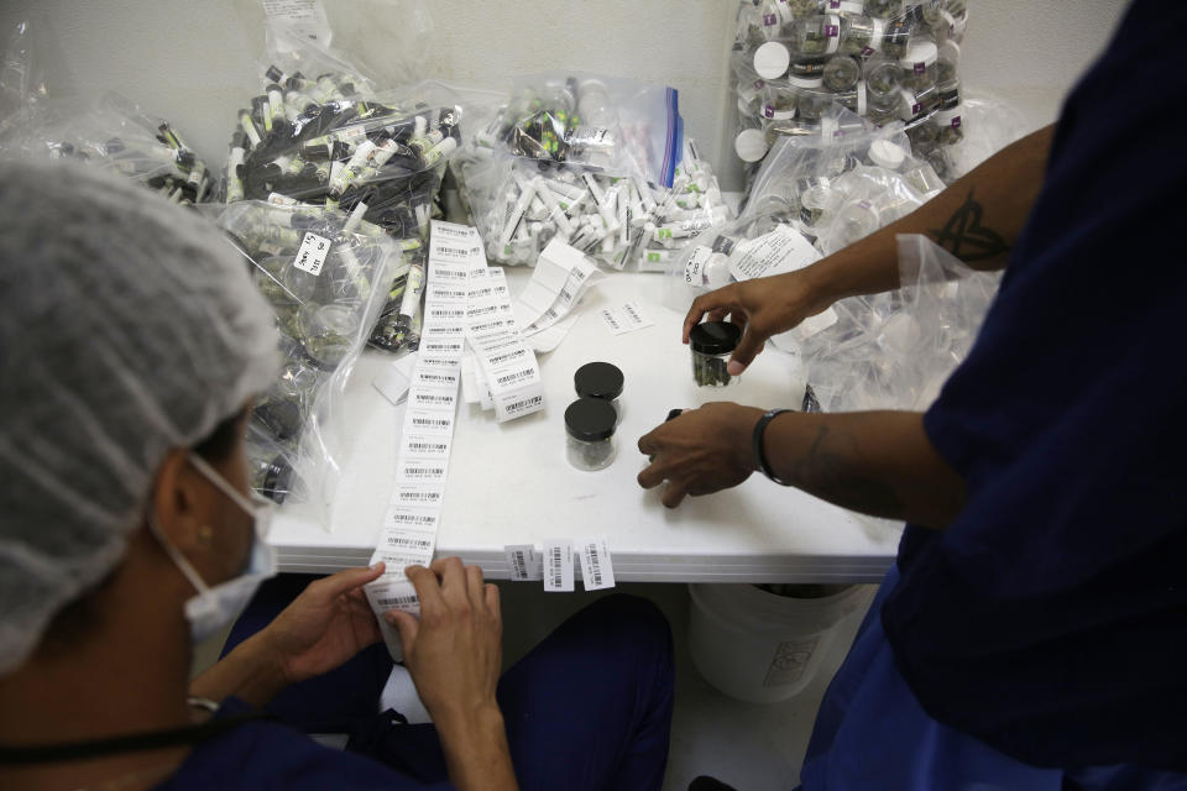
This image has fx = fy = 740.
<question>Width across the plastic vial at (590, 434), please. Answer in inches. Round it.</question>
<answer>Looks like 2 inches.</answer>
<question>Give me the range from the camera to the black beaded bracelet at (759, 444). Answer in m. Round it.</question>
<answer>I'd estimate 0.69 meters.</answer>
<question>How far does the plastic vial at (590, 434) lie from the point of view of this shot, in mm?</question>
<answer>About 816 millimeters.</answer>
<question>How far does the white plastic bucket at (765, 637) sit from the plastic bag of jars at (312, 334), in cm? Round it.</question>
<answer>Just about 73 centimeters.</answer>
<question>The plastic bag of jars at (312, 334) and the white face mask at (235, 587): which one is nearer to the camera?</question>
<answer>It's the white face mask.</answer>
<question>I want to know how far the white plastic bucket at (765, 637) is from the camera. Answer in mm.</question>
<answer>The depth is 1019 millimeters.</answer>
